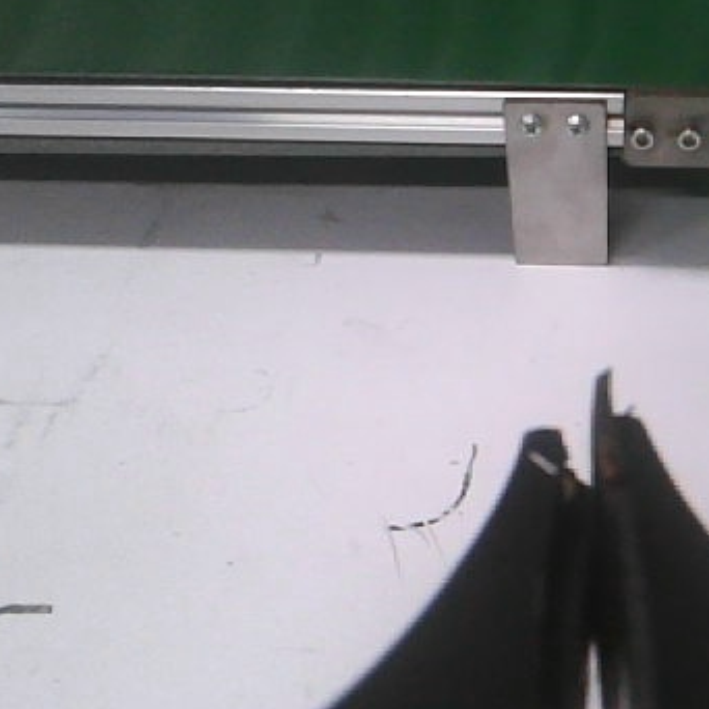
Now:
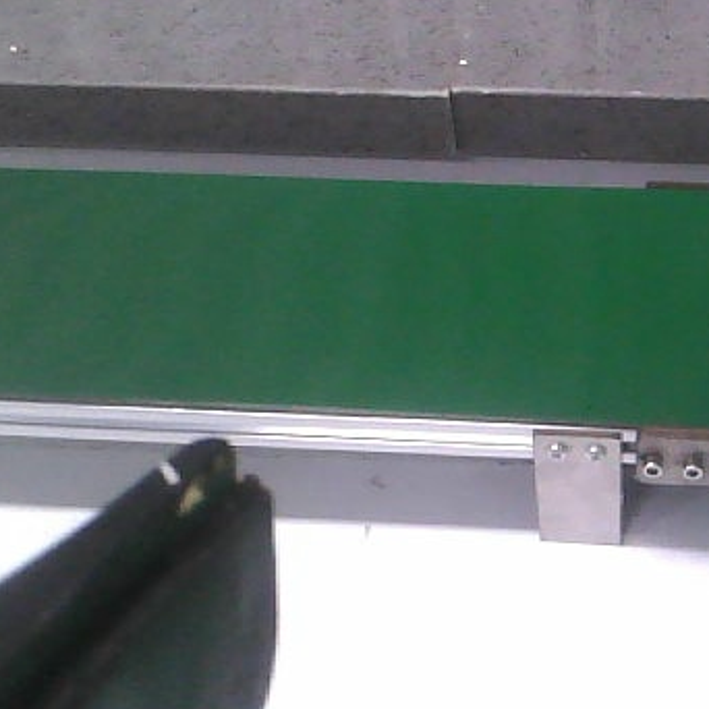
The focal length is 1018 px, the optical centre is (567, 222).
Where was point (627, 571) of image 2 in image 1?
[614, 293]
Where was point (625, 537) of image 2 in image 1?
[612, 257]
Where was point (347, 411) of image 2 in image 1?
[287, 84]
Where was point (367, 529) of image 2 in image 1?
[318, 257]
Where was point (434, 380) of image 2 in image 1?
[390, 59]
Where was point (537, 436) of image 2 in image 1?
[509, 107]
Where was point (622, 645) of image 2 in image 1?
[610, 352]
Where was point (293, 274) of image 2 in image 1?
out of view
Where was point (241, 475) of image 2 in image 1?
on the gripper
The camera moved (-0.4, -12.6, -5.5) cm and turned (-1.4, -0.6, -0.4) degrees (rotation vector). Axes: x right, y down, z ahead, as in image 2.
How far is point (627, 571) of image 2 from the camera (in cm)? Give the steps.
In image 1: (614, 293)
Lens distortion: small
Corrected for the turn = (614, 293) rotated by (1.4, 0.6, 0.4) degrees = (624, 268)
Parallax in y = 268 - 571 = -303 px
Pixels from centre = 268 - 222 = 46 px
Depth = (focal length × move down - pixels from centre × move ahead) / parallax = (1018 × (-12.6) - 46 × (-5.5)) / (-303) = (-12826.8 - (-253)) / (-303) = -12573.8 / (-303) = 41.5 cm
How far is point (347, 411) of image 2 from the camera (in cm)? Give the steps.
In image 1: (287, 84)
Lens distortion: small
Corrected for the turn = (287, 84) rotated by (1.4, 0.6, 0.4) degrees = (298, 57)
Parallax in y = 57 - 411 = -354 px
Pixels from centre = 57 - 222 = -165 px
Depth = (focal length × move down - pixels from centre × move ahead) / parallax = (1018 × (-12.6) - (-165) × (-5.5)) / (-354) = (-12826.8 - 907.5) / (-354) = -13734.3 / (-354) = 38.8 cm
